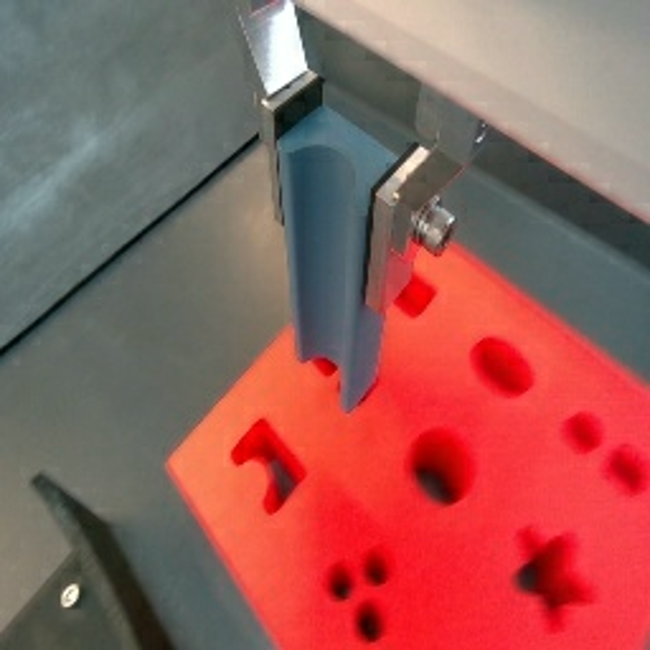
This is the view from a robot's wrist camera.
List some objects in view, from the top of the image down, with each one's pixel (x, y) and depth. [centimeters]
- red board with holes: [491, 488]; 22.0 cm
- black metal bracket: [92, 600]; 24.5 cm

